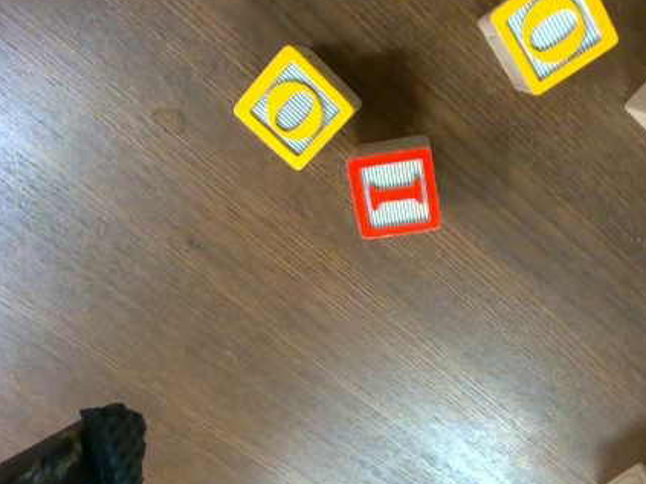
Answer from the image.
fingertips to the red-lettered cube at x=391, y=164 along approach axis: 97 millimeters
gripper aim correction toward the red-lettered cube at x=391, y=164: Right: 2 millimeters and up: 25 millimeters
